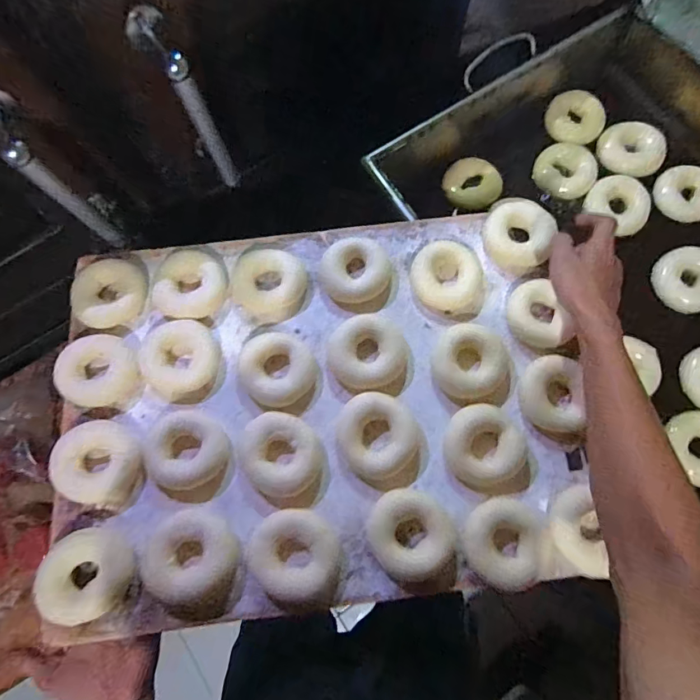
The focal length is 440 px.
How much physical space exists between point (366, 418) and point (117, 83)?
506mm

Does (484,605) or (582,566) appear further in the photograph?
(484,605)

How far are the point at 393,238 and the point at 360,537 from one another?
0.354 m

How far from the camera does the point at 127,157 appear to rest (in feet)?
2.036

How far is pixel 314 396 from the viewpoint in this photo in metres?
0.497

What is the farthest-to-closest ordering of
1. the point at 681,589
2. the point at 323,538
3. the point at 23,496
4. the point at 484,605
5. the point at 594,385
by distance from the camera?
the point at 23,496 > the point at 484,605 > the point at 323,538 > the point at 594,385 > the point at 681,589

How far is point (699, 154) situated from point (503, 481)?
598 millimetres

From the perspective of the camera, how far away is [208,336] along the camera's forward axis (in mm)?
514

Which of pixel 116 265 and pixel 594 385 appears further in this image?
pixel 116 265

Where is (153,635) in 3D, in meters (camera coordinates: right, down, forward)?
(-0.193, 0.281, 0.428)

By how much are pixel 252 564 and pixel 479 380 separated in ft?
1.001

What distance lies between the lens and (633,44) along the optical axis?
65.2 centimetres

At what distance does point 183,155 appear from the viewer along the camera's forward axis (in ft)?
2.174

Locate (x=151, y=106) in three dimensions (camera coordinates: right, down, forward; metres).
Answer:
(-0.264, -0.325, 0.581)

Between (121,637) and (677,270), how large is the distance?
820mm

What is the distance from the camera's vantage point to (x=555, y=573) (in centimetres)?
44.1

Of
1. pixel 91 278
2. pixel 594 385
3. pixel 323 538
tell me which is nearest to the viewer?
pixel 594 385

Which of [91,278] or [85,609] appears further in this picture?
[91,278]

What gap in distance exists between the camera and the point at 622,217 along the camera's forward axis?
2.140ft

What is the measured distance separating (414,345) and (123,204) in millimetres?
497

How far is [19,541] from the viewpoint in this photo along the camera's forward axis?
2.251 ft

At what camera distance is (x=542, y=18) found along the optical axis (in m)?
0.834

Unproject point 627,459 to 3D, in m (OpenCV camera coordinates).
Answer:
(0.227, 0.090, 0.356)
